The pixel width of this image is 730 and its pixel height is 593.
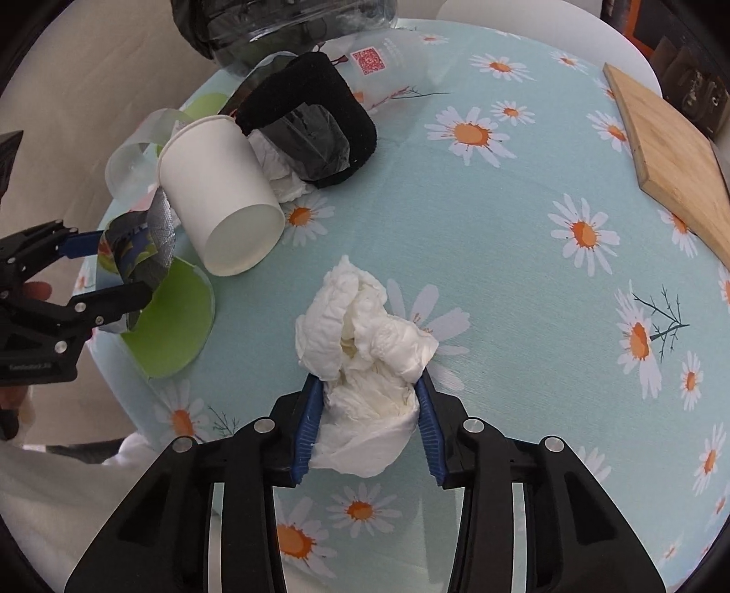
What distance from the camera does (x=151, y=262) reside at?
0.118 meters

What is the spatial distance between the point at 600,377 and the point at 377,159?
7.41 inches

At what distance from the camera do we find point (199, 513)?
0.158 feet

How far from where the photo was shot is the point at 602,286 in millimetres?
117

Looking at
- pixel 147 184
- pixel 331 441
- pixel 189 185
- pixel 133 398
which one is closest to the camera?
pixel 331 441

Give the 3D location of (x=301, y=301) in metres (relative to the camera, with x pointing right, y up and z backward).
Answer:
(-0.034, 0.001, -0.152)

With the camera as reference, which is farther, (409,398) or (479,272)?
(479,272)

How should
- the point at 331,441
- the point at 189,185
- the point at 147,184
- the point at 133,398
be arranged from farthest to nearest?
1. the point at 147,184
2. the point at 133,398
3. the point at 189,185
4. the point at 331,441

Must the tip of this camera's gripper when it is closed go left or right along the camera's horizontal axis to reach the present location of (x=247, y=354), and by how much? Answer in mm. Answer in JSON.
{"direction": "left", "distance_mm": 68}

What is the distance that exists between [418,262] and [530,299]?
6.3 cm

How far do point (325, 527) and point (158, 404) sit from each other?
0.477 feet

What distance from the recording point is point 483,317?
0.425 ft

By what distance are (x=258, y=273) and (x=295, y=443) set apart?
0.115 m

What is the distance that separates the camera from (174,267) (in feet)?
0.450

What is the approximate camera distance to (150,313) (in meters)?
0.138

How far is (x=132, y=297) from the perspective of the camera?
4.52 inches

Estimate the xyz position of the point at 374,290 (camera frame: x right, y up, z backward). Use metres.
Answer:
(0.005, 0.005, -0.120)

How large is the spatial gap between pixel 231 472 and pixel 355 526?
9.8 centimetres

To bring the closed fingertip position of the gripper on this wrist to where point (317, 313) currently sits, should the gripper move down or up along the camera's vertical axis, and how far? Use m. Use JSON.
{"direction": "up", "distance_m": 0.032}

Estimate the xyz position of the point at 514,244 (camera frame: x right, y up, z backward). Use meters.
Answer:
(0.082, 0.032, -0.135)

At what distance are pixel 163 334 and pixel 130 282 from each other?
0.044m

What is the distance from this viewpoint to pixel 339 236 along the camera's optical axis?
0.517 ft

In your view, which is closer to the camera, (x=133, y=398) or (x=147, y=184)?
(x=133, y=398)

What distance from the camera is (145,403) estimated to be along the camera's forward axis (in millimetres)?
160

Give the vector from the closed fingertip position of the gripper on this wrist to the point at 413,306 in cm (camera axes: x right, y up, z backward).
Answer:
(2.4, 3.5, -0.9)

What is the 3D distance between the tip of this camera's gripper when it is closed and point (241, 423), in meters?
0.080

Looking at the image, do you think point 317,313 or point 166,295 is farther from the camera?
point 166,295
